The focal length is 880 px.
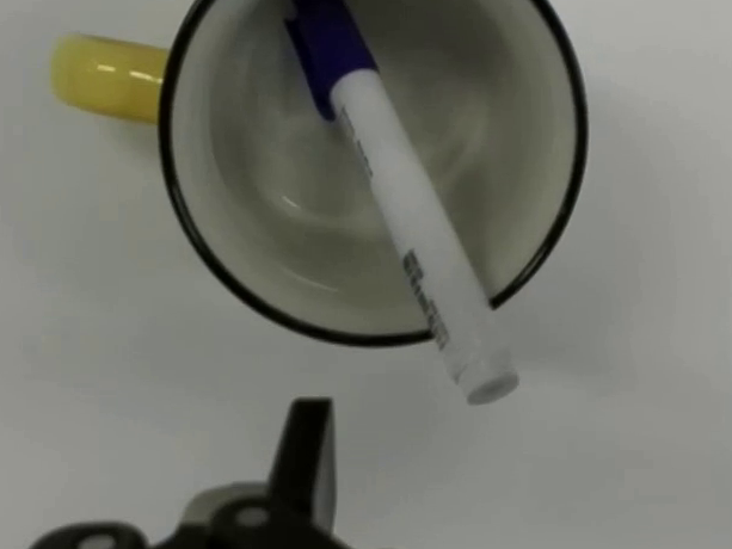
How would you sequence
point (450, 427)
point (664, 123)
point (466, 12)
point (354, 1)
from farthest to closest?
point (450, 427), point (664, 123), point (354, 1), point (466, 12)

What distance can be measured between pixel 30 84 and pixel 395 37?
11.0cm

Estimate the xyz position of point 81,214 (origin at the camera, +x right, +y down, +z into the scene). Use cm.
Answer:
(-8.9, -1.9, 28.3)

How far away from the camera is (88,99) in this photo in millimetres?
208

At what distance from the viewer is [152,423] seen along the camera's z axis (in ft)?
0.996

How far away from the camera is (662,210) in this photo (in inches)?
11.56

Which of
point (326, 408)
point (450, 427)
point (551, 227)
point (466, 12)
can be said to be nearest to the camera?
point (326, 408)

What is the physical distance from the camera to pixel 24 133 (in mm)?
275

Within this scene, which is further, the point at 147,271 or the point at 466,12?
the point at 147,271

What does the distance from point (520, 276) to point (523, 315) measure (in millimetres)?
96

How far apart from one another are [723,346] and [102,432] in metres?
0.221

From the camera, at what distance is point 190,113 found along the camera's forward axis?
0.203 metres

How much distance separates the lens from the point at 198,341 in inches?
11.68

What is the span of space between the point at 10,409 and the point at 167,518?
6.6 cm

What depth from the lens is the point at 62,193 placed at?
28.0cm

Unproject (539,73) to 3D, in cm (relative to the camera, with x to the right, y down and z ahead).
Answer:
(4.1, -4.8, 21.0)

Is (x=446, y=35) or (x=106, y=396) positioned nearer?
(x=446, y=35)

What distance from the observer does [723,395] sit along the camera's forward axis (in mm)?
315

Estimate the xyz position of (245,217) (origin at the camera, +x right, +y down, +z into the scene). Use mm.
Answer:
(-32, -15, 241)

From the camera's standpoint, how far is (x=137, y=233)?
28.5 cm

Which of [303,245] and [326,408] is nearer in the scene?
[326,408]

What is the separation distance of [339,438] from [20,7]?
16.9cm

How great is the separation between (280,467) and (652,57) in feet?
0.678
